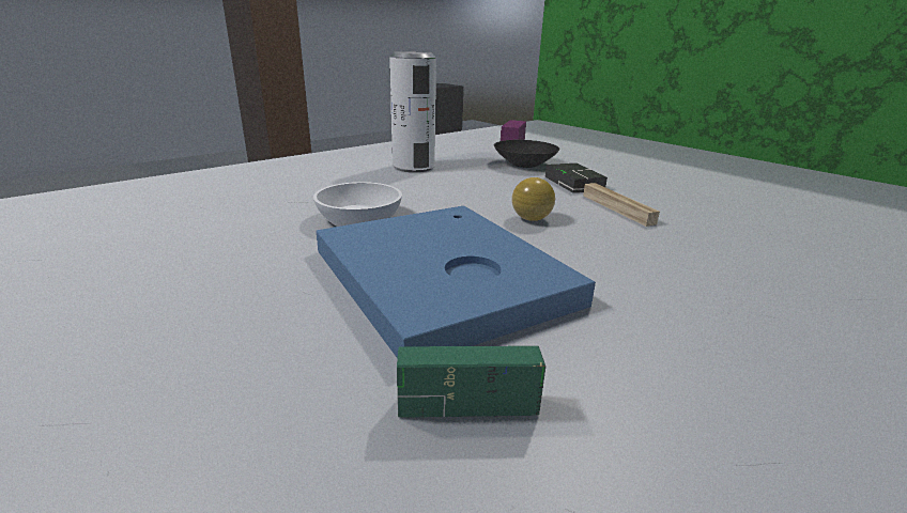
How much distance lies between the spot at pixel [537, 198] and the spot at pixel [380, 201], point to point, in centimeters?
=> 14.9 centimeters
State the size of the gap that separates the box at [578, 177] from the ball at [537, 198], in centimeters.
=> 8.3 centimeters
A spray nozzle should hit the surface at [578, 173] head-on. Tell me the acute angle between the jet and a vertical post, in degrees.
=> 1 deg
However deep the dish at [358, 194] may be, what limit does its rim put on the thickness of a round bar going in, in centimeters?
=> 7.2 centimeters
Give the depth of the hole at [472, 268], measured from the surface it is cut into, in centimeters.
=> 0.6 centimeters
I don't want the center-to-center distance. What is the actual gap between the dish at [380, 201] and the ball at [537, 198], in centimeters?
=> 10.1 centimeters
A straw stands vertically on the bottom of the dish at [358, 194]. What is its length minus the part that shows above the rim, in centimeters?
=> 1.9 centimeters
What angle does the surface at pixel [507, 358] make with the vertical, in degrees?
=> 89 deg
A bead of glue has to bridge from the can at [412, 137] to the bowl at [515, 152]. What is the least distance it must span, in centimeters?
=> 7.9 centimeters
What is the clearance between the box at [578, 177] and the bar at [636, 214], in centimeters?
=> 0.9 centimeters
